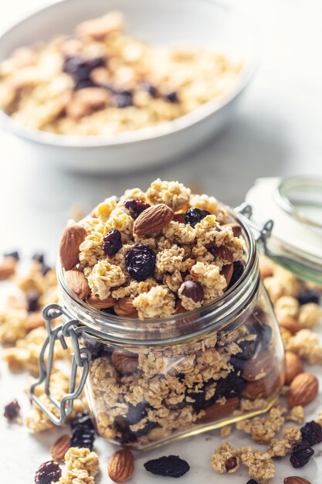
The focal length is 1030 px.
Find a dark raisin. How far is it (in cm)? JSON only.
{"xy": [167, 466], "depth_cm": 50.8}
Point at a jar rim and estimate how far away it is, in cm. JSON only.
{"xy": [160, 325], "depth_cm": 47.3}
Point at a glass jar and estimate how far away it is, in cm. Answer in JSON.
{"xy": [172, 361], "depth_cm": 48.4}
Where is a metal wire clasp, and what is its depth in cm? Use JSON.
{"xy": [47, 364], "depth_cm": 52.4}
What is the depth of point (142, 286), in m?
0.476
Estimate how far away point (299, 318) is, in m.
0.581
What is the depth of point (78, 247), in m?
0.498
